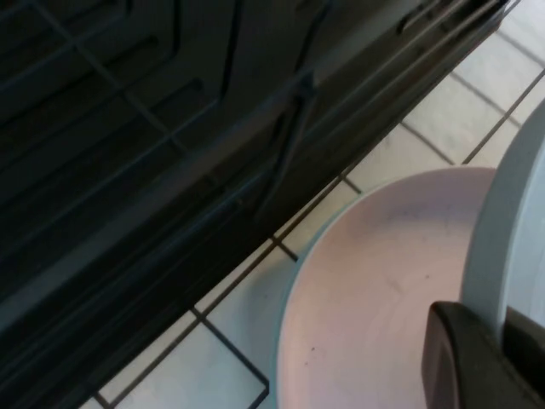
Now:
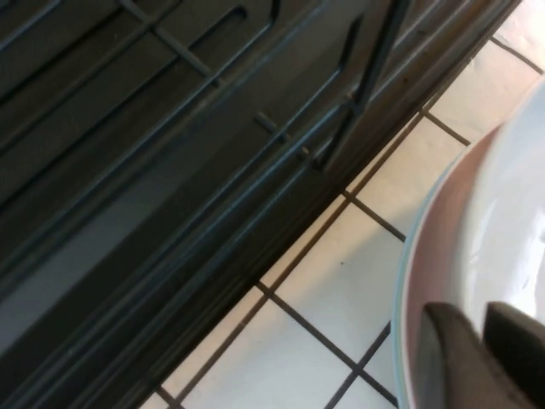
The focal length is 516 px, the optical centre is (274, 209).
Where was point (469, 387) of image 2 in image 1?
on the gripper
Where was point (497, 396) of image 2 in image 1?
on the gripper
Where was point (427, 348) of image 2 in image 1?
on the gripper
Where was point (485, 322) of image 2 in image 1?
on the gripper
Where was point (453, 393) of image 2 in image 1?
on the gripper
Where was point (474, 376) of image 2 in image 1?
on the gripper
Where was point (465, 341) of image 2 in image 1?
on the gripper
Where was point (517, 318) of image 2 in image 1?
on the gripper
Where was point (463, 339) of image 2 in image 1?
on the gripper
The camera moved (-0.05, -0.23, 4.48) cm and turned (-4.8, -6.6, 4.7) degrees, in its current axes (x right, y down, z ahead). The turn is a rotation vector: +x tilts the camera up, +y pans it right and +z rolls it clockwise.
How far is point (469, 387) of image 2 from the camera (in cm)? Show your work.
Match in image 1: it moves with the camera, so can't triangulate
Depth by eye ≈ 8.0 cm
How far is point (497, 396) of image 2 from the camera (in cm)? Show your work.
Match in image 1: it moves with the camera, so can't triangulate
Depth by eye ≈ 7.7 cm
